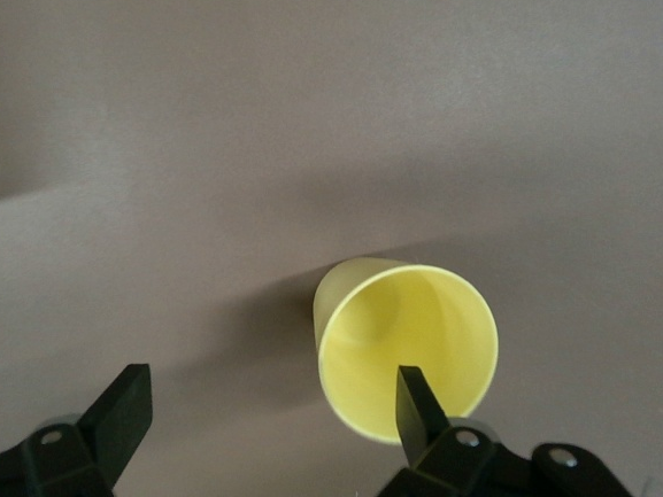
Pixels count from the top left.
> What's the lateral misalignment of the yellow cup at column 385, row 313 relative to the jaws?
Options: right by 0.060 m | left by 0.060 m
right by 0.060 m
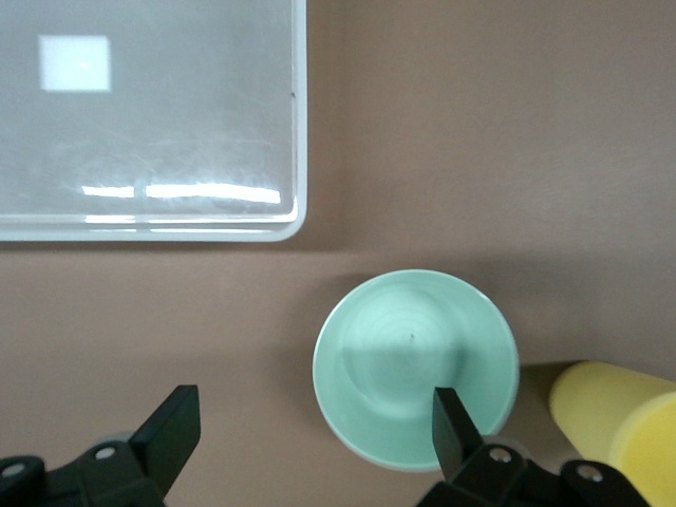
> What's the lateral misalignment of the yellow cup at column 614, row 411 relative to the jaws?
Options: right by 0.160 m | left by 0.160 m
right by 0.160 m
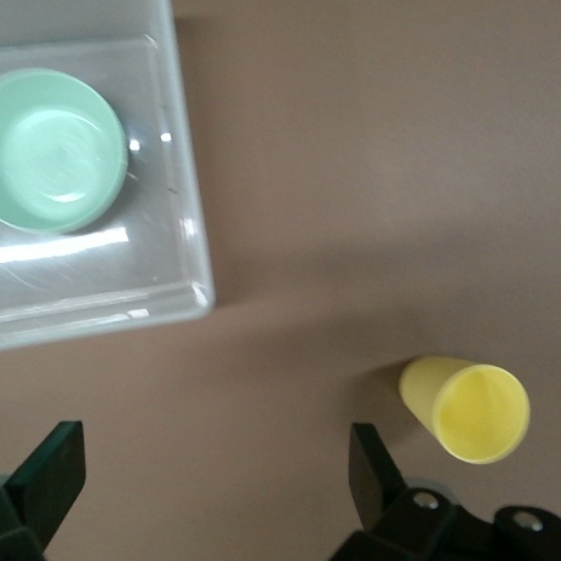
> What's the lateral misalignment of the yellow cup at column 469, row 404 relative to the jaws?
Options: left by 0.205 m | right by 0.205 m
right by 0.205 m
